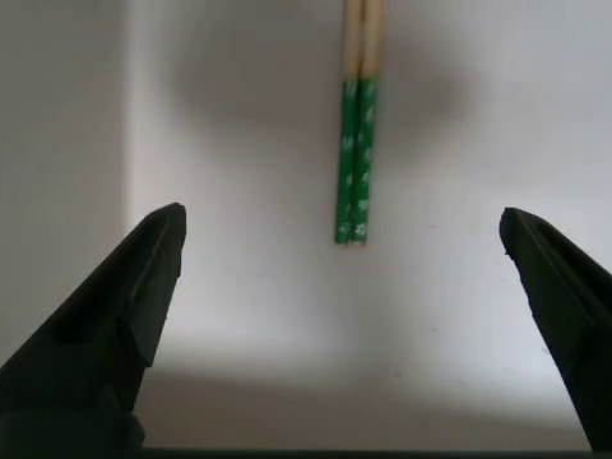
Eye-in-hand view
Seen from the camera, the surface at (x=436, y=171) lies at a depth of eight inches.
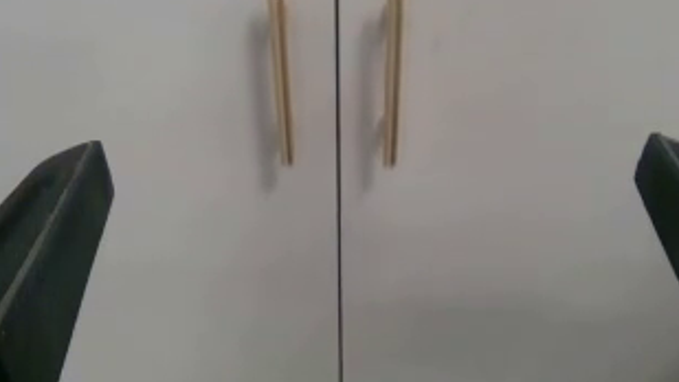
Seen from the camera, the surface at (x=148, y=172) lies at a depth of twenty-four inches.
